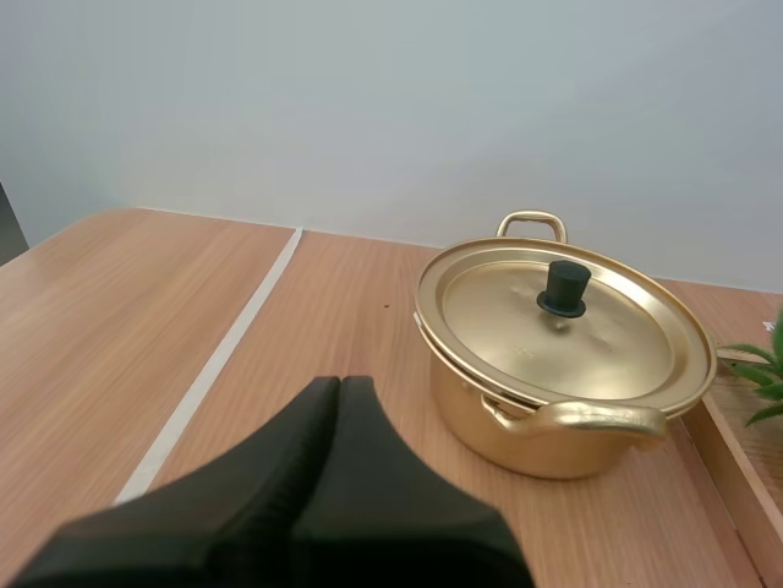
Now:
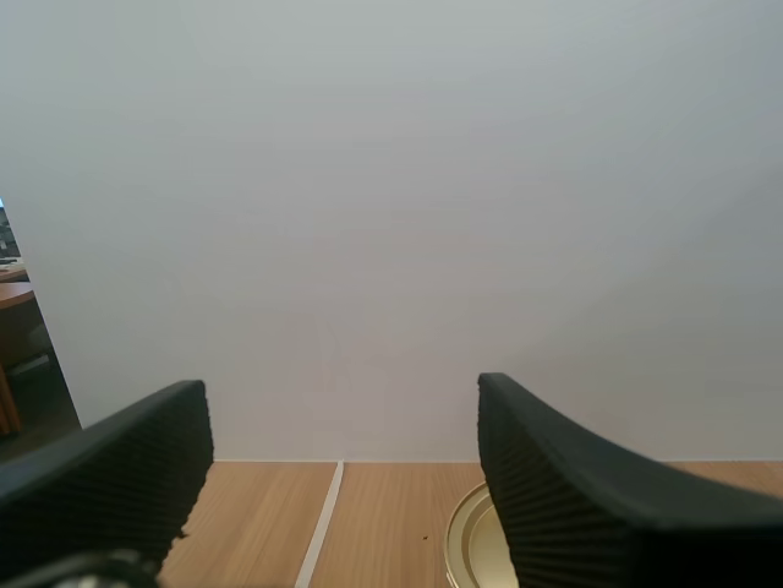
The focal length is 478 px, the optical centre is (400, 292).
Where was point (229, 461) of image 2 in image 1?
[171, 212]
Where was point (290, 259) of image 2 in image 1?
out of view
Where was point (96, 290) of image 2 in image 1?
out of view
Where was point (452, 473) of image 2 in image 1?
[424, 255]
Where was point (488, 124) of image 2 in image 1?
out of view
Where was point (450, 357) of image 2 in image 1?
[449, 113]
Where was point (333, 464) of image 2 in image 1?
[290, 230]
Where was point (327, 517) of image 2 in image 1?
[277, 273]
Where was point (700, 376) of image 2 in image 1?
[728, 186]
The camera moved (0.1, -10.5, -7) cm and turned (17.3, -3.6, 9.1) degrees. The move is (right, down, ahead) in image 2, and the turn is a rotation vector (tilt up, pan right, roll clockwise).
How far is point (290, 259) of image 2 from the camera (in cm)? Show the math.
In image 1: out of view, so can't triangulate
Depth by eye ≈ 50.5 cm
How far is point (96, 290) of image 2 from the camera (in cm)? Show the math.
In image 1: out of view, so can't triangulate
Depth by eye ≈ 53.5 cm
